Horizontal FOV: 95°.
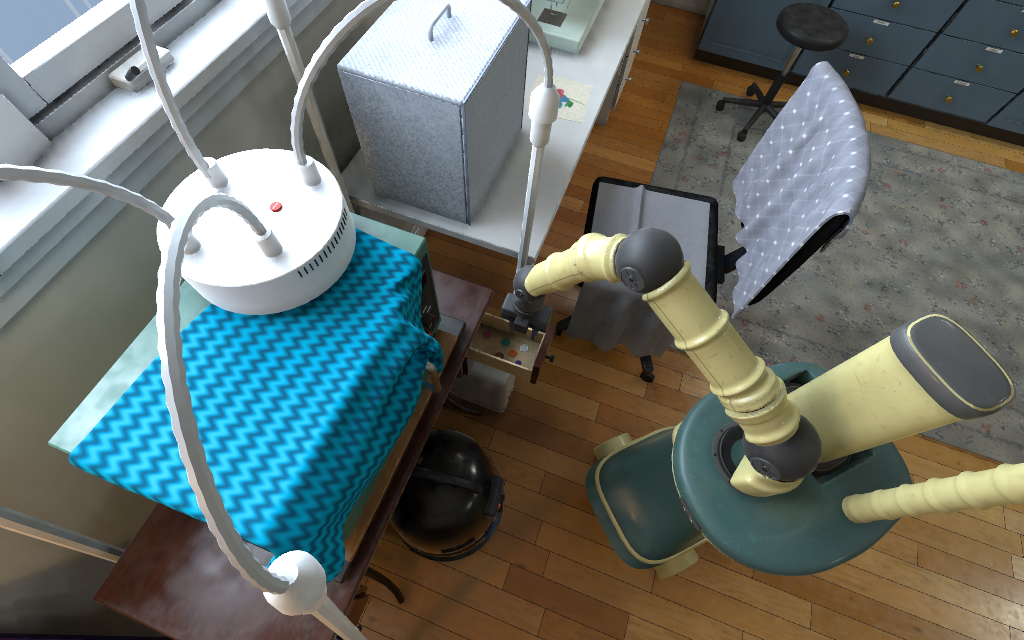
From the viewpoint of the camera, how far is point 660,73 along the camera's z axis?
2891mm

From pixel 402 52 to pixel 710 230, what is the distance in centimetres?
115.4

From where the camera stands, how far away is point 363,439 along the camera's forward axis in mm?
700

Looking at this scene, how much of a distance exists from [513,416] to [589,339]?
43.1 cm

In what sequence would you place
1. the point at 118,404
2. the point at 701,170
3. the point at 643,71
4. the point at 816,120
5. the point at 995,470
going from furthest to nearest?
the point at 643,71
the point at 701,170
the point at 816,120
the point at 118,404
the point at 995,470

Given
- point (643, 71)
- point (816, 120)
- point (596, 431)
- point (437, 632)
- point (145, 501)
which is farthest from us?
point (643, 71)

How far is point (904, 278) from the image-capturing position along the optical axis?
2243 millimetres

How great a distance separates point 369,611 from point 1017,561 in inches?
89.90

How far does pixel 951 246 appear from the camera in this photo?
2349mm

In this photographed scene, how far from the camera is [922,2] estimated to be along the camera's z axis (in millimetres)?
2315

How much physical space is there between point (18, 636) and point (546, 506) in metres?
1.328

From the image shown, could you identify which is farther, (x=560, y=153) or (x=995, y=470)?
(x=560, y=153)

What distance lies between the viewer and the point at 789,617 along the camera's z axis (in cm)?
157.0

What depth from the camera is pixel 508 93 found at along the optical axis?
1.260 m

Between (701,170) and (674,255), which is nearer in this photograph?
(674,255)

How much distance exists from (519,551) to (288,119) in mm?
1491

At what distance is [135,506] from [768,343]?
2236mm

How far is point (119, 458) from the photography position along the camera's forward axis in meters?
0.638

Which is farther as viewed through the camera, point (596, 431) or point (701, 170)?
point (701, 170)

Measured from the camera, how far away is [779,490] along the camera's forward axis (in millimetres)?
789

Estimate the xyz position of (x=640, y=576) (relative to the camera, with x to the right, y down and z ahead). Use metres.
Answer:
(0.440, 0.878, 1.606)

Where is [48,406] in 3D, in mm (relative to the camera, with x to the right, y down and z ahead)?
(-816, 152, 827)

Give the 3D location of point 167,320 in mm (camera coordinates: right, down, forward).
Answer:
(-268, 0, 365)
